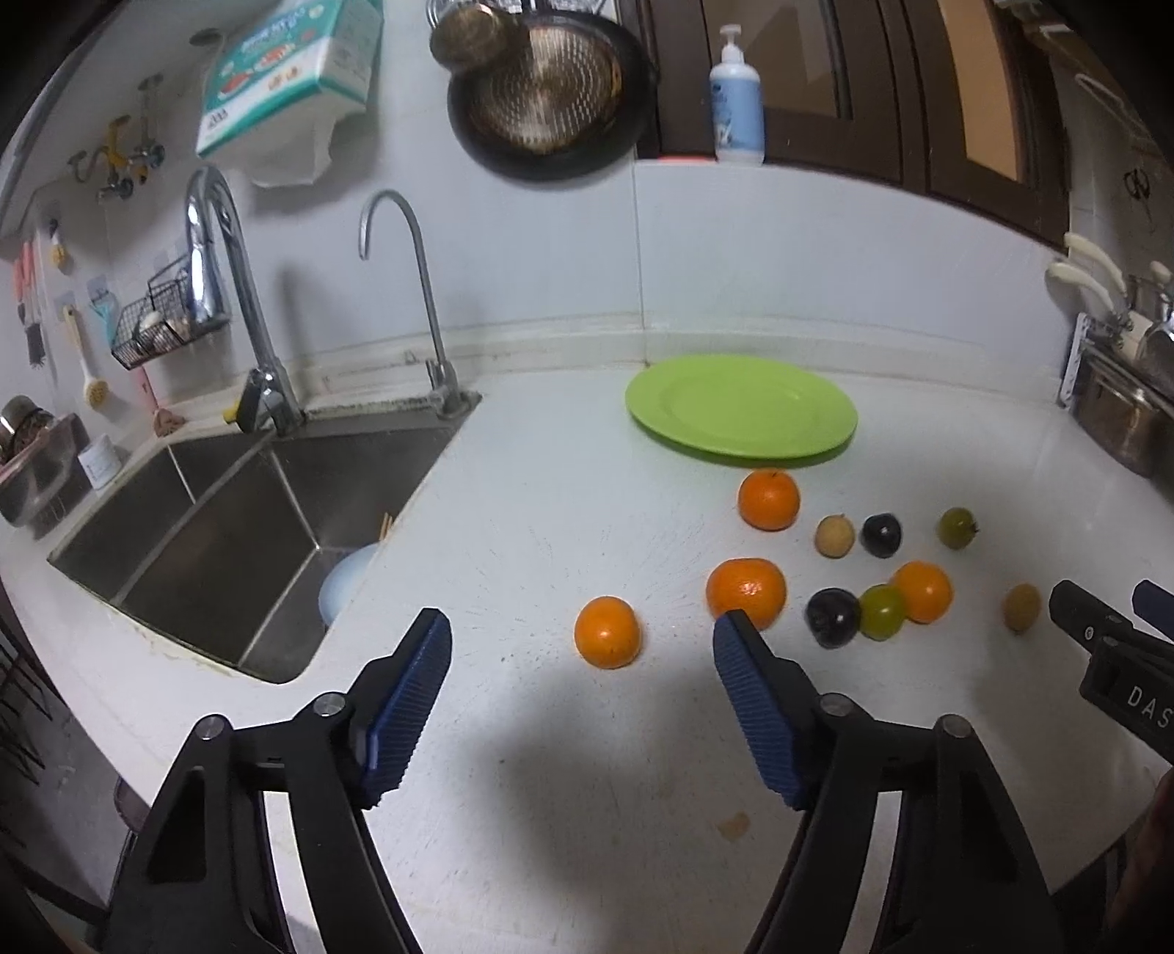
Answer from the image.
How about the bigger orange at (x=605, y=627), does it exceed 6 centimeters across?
No
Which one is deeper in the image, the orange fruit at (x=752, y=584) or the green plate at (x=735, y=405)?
The more distant is the green plate.
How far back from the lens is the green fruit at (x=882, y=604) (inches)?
Maybe 7.3 inches.
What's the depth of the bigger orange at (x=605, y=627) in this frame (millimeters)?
193 millimeters.
